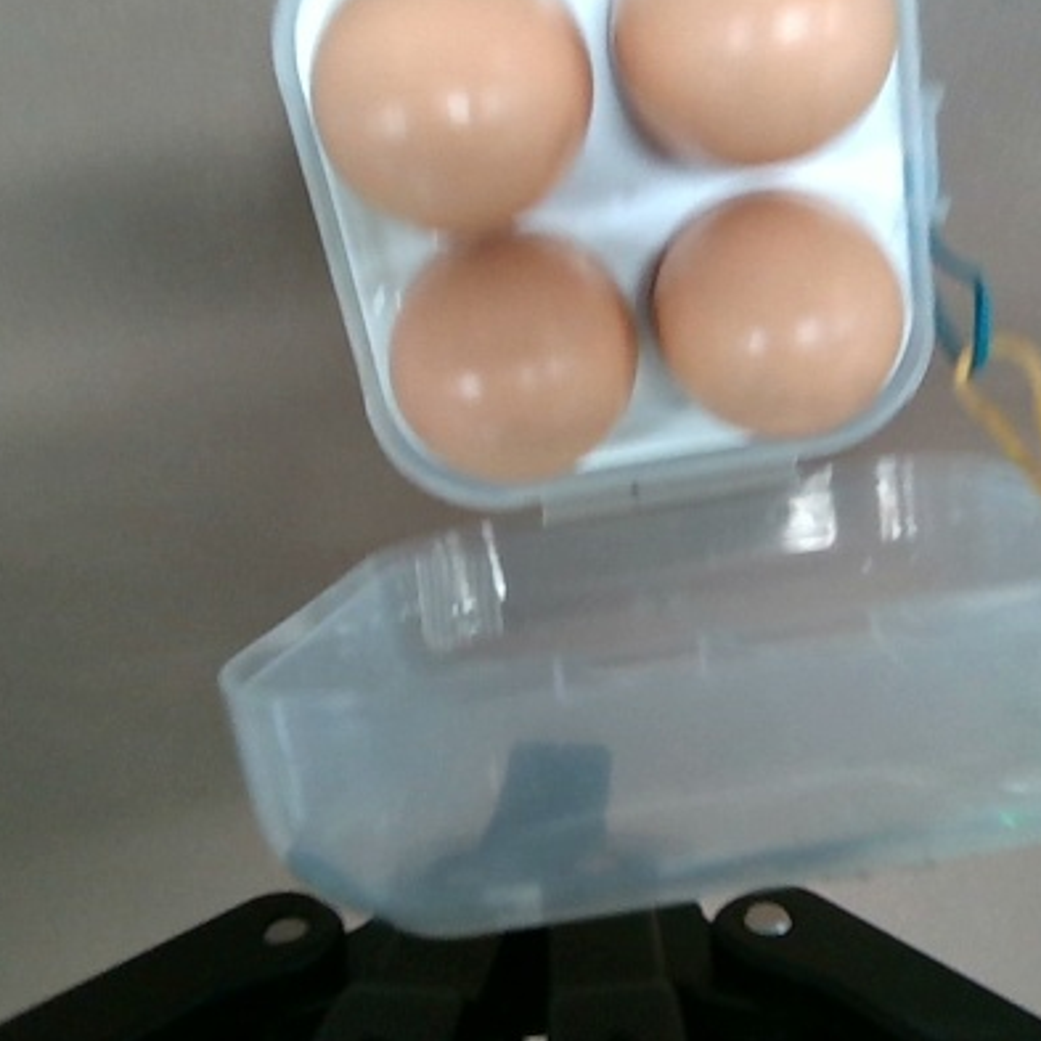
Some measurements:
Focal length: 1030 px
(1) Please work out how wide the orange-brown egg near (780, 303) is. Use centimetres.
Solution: 3.9cm.
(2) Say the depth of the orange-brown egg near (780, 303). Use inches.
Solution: 6.3in.
